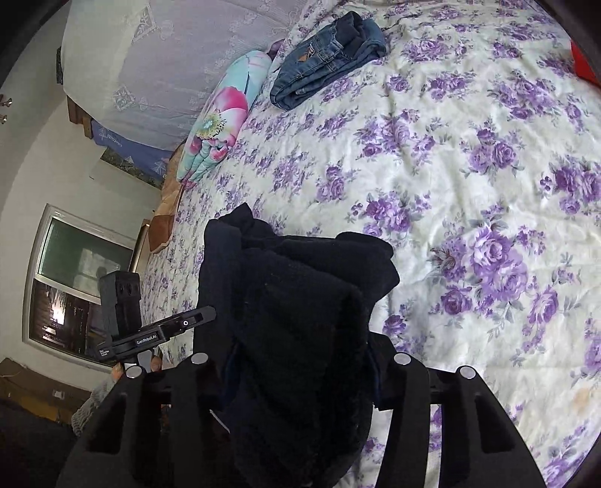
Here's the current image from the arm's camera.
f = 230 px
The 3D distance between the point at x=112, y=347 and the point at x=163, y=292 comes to 20 in.
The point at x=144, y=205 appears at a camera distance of 63 in.
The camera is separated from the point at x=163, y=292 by 25 in.
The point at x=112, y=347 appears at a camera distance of 7 in.
